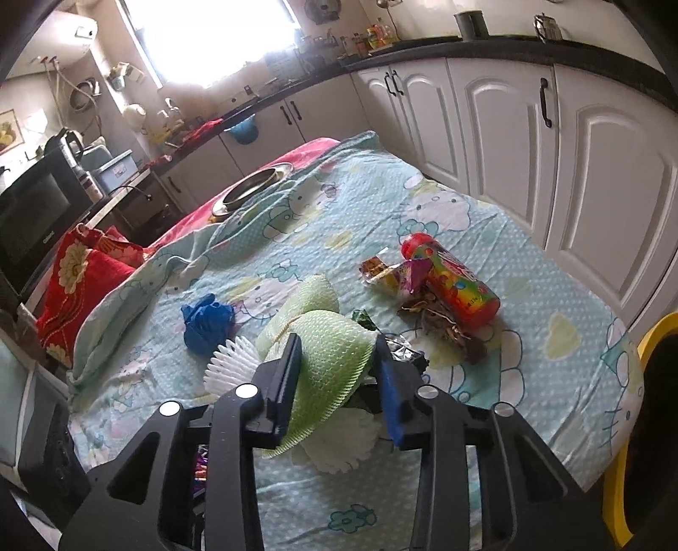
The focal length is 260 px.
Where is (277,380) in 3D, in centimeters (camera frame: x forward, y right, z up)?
(8.6, -2.1, -3.6)

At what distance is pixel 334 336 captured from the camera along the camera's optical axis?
4.64 inches

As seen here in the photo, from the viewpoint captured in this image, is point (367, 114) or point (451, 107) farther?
point (367, 114)

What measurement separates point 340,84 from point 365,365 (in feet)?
5.243

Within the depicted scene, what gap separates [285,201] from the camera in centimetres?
36.8

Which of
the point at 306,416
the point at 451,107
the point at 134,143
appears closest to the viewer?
the point at 306,416

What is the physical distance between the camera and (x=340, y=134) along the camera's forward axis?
139.6cm

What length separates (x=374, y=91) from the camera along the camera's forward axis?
1.105 metres

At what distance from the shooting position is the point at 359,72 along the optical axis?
109.9 cm

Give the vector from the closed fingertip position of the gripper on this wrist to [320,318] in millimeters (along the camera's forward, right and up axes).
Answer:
(4, -10, 16)

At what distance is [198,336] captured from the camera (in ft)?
0.767

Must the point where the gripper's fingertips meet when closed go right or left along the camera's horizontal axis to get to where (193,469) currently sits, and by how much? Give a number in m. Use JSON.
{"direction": "left", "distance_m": 0.046}

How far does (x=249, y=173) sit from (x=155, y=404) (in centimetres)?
141.3

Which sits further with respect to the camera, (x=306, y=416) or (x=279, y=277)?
(x=279, y=277)

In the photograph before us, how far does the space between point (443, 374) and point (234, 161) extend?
151.3cm

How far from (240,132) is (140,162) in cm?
72.8

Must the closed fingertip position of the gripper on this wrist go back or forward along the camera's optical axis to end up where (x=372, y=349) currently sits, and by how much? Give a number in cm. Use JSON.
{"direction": "back", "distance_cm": 2.1}

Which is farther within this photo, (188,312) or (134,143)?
(134,143)

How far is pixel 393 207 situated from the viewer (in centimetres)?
29.3

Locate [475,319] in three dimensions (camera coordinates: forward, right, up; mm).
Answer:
(155, 92, -27)

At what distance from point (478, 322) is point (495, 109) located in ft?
2.415

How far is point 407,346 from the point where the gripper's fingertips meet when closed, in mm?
73

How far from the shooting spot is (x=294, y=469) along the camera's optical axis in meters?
0.141

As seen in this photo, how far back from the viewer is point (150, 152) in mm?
1311

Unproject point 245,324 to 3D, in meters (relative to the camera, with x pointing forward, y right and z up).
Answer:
(0.255, -0.094, -0.047)

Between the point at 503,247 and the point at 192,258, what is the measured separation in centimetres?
41.7

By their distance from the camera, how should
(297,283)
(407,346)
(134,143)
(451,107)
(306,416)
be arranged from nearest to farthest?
(306,416)
(407,346)
(297,283)
(451,107)
(134,143)
